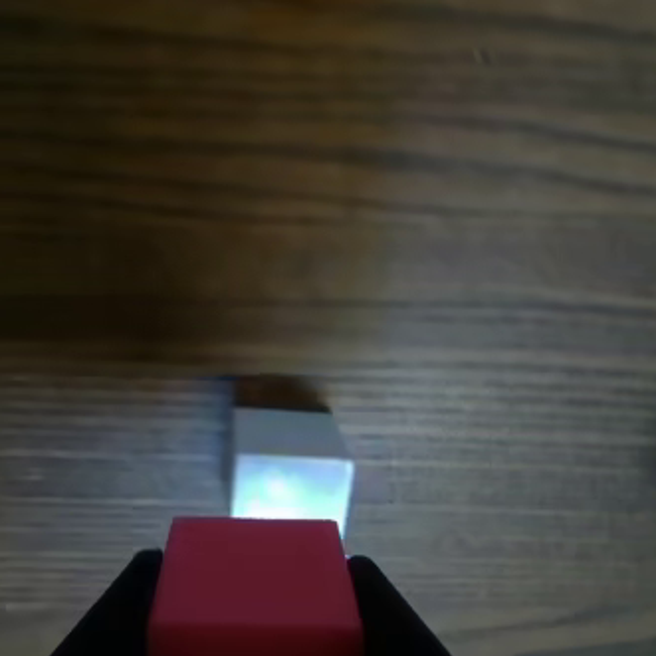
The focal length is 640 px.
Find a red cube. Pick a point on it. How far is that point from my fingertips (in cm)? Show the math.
Where the fingertips would meet: pixel (247, 596), depth ≈ 9.6 cm
Red cube: pixel (256, 643), depth ≈ 7.6 cm
Ahead = object depth − fingertip depth = 7.6 − 9.6 = -2.0 cm
Right of the fingertips ≈ 0.1 cm
Down from the fingertips ≈ -0.2 cm
Distance = √(ahead² + right² + down²) = √((-2.0)² + 0.1² + (-0.2)²) = 2.0 cm
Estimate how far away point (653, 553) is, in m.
0.183
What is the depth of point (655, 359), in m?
0.164
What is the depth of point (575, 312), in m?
0.160
